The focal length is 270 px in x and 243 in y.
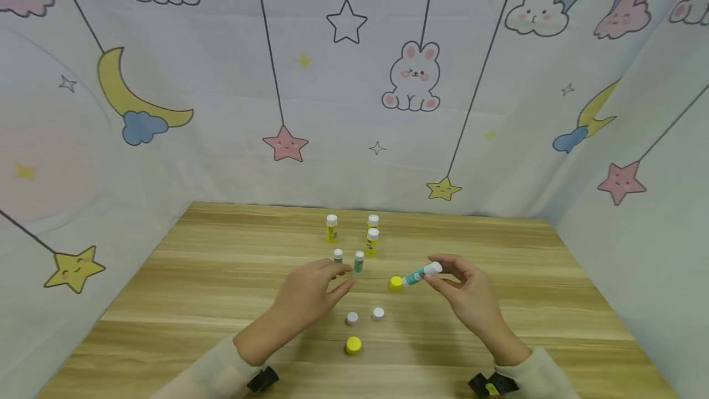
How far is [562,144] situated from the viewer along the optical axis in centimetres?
61.4

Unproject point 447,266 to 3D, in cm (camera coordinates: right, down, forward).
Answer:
(14.6, 12.4, 44.9)

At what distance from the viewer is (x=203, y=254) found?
1.939ft

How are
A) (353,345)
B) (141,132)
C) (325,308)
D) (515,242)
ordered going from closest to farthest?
(325,308) < (353,345) < (141,132) < (515,242)

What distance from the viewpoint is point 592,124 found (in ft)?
2.009

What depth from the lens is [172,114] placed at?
57.9cm

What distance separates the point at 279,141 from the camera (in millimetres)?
639

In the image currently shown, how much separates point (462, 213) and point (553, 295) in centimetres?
28.8

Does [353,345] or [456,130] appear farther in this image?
[456,130]

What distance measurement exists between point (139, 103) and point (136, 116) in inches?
1.14

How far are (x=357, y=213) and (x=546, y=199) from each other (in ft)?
1.656

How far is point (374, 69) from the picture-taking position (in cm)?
52.5

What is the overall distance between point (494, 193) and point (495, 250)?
0.535 feet

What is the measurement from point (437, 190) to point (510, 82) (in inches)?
12.10

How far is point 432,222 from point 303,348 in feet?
1.483

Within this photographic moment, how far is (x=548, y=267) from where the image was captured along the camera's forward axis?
62.6cm

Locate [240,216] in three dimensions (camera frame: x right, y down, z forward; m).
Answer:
(-0.306, 0.050, 0.697)

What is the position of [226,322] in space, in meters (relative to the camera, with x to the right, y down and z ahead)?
(-0.234, 0.243, 0.479)

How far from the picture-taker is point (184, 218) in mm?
689

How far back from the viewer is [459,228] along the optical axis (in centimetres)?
71.6

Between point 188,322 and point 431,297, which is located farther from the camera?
point 431,297

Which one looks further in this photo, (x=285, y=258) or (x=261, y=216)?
(x=261, y=216)

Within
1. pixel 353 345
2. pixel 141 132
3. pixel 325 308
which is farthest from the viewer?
pixel 141 132
